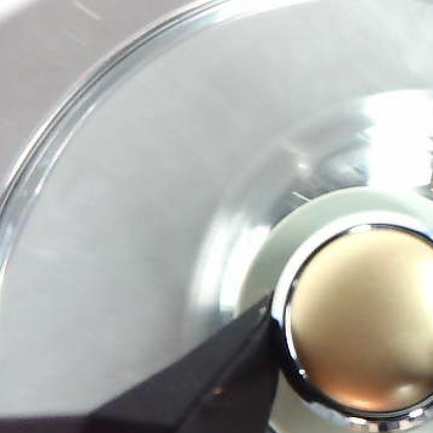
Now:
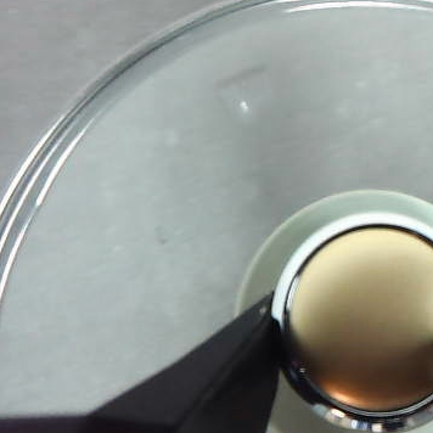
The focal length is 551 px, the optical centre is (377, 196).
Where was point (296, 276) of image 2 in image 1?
moved
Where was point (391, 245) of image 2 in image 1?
moved
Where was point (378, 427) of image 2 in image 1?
moved
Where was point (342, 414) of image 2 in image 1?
moved
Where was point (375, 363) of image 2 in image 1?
moved
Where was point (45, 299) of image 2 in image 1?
out of view
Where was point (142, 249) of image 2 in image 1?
out of view
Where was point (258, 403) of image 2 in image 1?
on the gripper
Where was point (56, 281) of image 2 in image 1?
out of view
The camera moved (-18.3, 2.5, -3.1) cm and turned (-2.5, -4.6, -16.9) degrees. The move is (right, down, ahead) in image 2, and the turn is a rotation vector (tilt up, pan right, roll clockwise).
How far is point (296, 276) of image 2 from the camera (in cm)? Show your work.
Match in image 1: it moved, so can't triangulate
Depth ~ 11.3 cm
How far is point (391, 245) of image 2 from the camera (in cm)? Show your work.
Match in image 1: it moved, so can't triangulate
Depth ~ 11.4 cm
